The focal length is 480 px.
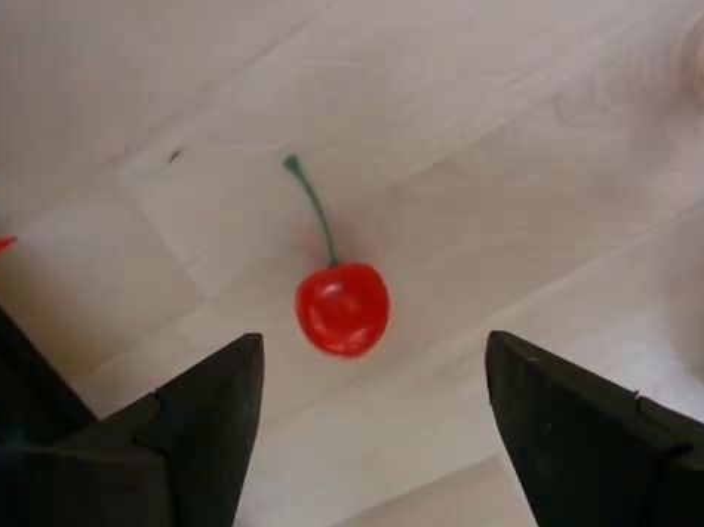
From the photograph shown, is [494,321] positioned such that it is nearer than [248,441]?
No

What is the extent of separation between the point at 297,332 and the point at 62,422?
0.078 metres

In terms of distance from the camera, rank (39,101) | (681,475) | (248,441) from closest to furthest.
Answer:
(681,475) < (248,441) < (39,101)

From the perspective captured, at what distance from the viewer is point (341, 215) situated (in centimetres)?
13.4

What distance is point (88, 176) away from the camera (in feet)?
0.424

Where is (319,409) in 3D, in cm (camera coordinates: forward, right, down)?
(15.6, -1.1, 4.8)

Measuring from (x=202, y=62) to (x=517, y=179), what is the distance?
88mm

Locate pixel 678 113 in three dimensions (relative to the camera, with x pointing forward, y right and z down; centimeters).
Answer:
(12.6, 8.2, -3.8)

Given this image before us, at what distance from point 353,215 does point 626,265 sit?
0.256ft

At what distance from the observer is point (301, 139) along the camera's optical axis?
0.127 metres

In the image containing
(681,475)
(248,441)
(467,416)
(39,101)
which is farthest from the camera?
(467,416)

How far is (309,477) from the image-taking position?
16.6cm

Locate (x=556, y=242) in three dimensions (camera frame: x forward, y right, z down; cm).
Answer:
(13.7, 5.6, -0.6)

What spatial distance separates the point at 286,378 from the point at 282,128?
0.077 metres

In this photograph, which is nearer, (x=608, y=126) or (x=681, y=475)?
(x=681, y=475)

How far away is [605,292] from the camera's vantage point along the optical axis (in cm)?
14.2

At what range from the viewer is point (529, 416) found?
0.251 ft

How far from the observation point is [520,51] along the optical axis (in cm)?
12.1

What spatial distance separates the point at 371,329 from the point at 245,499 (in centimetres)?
8.9

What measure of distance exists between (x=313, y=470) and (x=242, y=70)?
5.10 inches

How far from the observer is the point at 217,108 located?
124mm

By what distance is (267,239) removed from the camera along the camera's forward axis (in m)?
0.136

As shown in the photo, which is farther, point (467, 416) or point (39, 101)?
point (467, 416)
